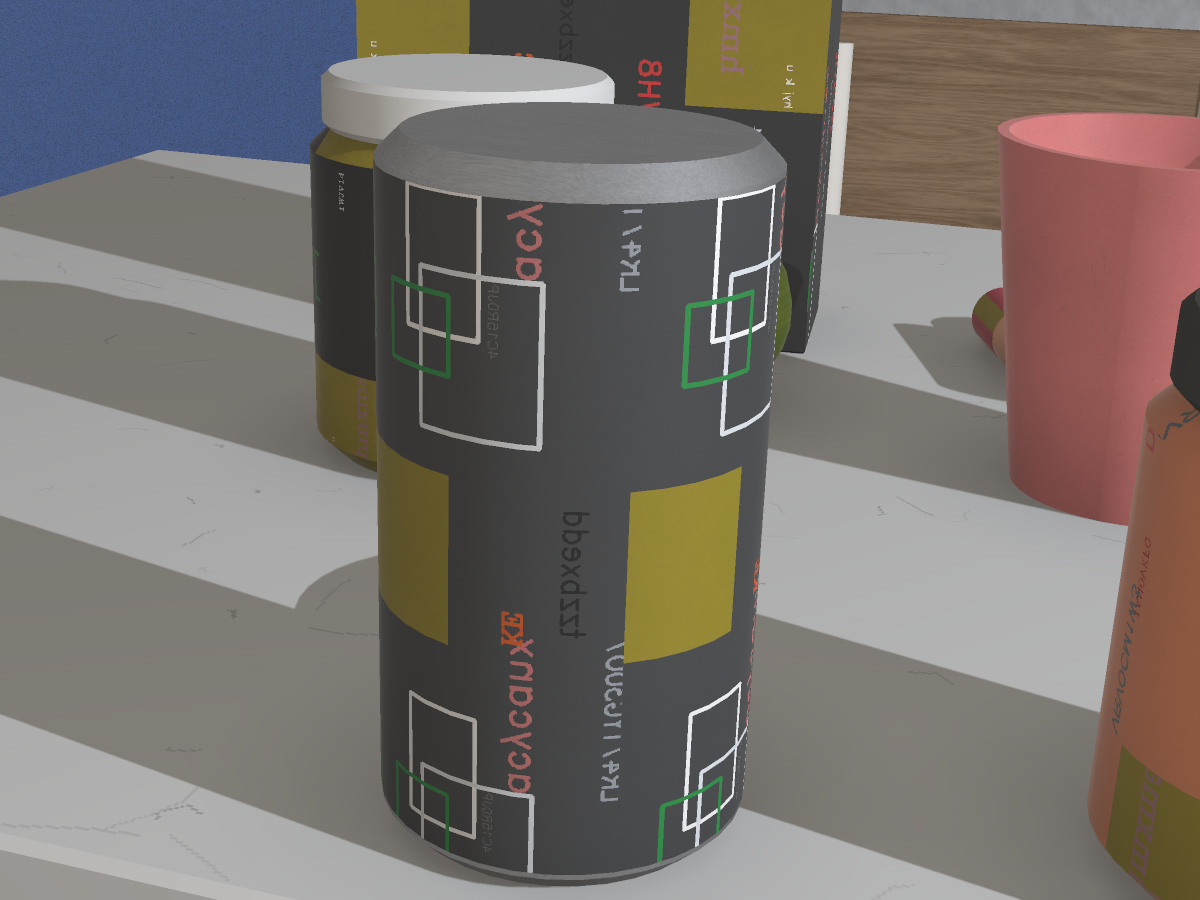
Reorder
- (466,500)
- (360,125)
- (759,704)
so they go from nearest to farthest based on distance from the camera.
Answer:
(466,500) → (759,704) → (360,125)

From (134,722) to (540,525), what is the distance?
118 mm

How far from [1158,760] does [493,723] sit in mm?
107

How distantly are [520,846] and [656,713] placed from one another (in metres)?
0.032

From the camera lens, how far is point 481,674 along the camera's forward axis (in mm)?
271

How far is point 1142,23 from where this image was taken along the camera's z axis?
3.374 m

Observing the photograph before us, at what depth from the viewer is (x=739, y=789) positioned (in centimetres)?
30.1

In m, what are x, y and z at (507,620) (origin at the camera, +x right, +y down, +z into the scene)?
(-0.014, 0.027, 0.266)

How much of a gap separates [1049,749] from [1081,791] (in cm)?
1.6

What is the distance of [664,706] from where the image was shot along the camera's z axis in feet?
0.900

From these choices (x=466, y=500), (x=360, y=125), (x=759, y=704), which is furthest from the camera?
(x=360, y=125)

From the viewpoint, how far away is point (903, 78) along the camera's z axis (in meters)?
1.776

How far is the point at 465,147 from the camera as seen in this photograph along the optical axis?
25.3 cm

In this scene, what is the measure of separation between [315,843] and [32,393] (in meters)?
0.269

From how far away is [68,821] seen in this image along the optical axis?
29.9 centimetres

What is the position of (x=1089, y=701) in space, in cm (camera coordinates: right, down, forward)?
(10.2, 5.2, 35.4)

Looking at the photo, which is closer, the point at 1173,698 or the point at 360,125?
the point at 1173,698

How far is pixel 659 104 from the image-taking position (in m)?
0.565

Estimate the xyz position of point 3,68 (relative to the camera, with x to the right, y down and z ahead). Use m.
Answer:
(-1.216, -0.778, 3.465)

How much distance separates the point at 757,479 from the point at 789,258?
1.004ft

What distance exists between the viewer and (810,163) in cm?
56.2

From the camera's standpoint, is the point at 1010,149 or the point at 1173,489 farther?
the point at 1010,149

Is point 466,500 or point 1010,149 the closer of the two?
point 466,500
